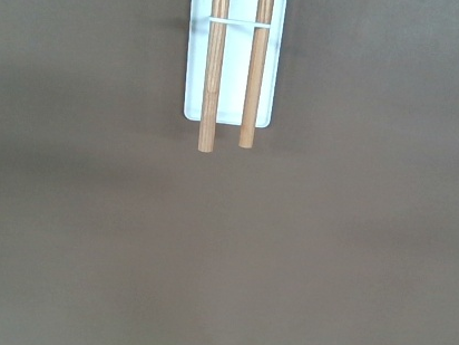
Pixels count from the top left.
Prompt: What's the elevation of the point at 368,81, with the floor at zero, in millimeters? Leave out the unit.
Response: 0

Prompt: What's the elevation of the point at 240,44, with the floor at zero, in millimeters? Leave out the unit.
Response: 55

